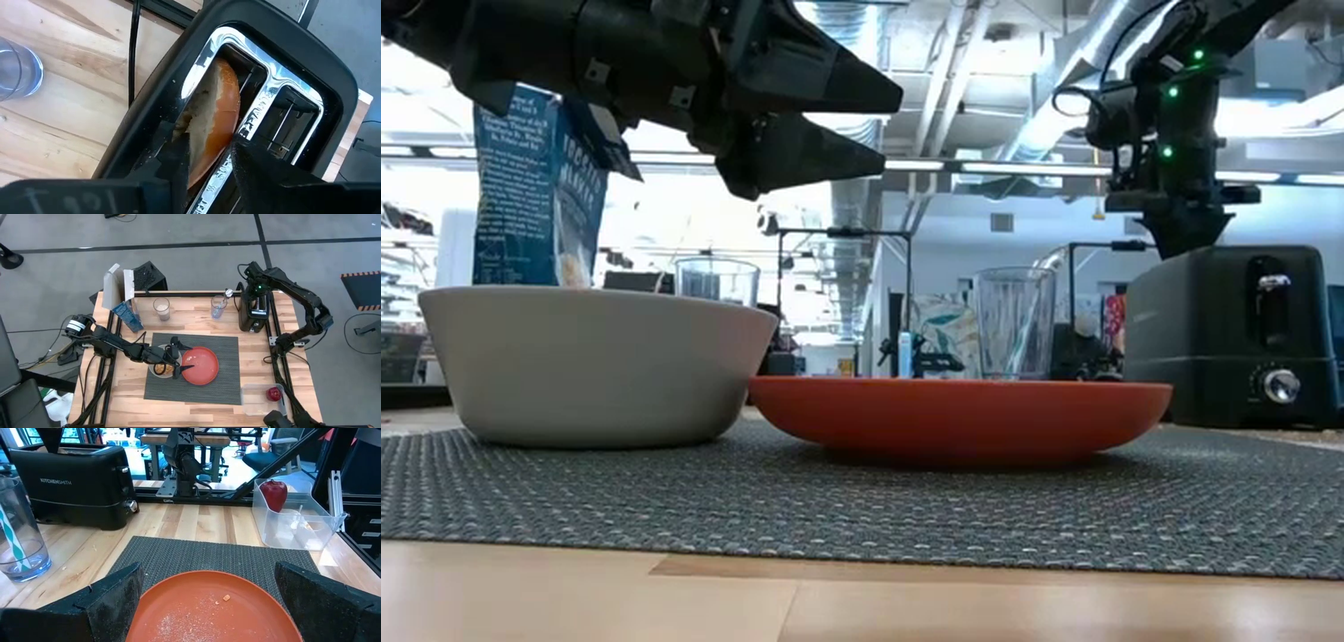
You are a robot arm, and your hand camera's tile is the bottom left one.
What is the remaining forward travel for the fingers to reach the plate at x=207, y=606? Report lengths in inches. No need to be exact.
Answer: 5
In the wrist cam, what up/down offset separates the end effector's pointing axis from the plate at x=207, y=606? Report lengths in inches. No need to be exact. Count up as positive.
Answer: -5
